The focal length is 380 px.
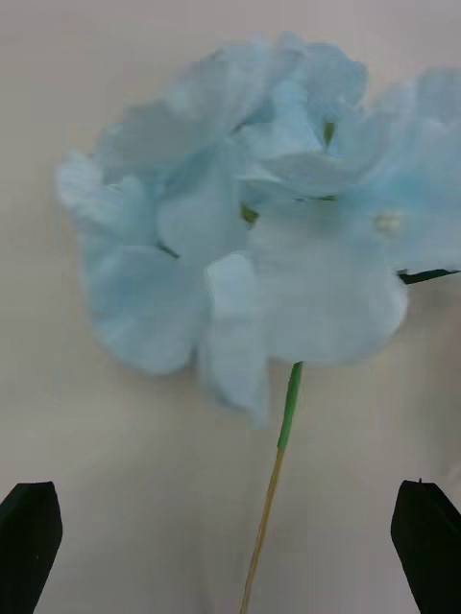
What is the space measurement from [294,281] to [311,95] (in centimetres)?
10.4

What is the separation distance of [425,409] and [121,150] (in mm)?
239

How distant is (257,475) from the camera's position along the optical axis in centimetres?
19.9

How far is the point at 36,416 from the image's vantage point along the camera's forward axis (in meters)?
0.160

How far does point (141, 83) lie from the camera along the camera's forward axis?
0.582ft

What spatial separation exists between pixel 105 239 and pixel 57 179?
0.032 metres

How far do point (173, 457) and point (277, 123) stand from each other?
17.5cm

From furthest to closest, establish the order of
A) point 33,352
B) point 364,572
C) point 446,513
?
1. point 364,572
2. point 33,352
3. point 446,513

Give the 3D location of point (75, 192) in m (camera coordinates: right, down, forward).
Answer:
(-0.067, -0.050, 0.164)

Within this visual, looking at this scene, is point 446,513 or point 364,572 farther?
point 364,572

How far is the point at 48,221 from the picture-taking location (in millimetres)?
162

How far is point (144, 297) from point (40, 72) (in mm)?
107

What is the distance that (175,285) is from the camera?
179mm

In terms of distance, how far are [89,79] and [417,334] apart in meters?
0.234

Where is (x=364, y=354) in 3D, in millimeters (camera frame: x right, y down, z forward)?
(82, 28, 226)

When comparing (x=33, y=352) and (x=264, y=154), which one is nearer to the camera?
(x=33, y=352)

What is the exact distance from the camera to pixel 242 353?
0.191 metres

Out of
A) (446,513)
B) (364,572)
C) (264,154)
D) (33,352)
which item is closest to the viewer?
(446,513)

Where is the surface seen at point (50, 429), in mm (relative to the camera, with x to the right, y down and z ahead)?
(-77, 53, 162)

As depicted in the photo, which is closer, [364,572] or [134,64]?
[134,64]

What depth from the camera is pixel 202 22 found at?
18.9 cm

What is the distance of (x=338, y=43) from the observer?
221mm

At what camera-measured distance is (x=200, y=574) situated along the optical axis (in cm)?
18.7
